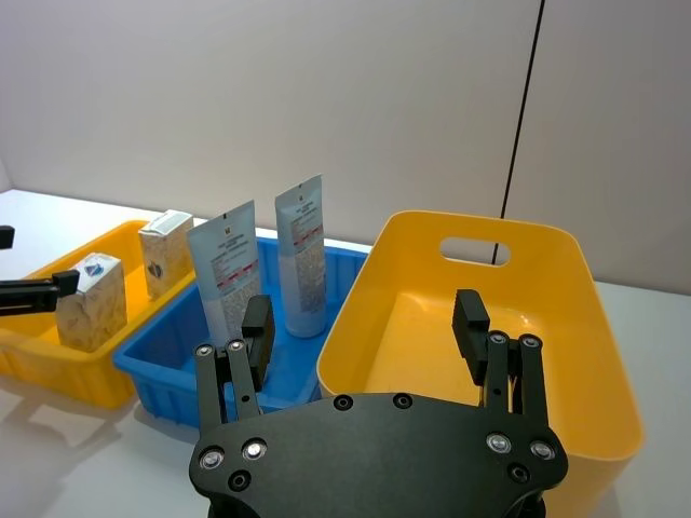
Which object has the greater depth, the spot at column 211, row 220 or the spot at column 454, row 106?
The spot at column 454, row 106
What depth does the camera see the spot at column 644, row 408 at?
40.2cm
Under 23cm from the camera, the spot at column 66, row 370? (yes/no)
No
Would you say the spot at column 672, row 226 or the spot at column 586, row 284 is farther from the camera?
The spot at column 672, row 226
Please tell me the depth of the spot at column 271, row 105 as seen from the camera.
61.8cm
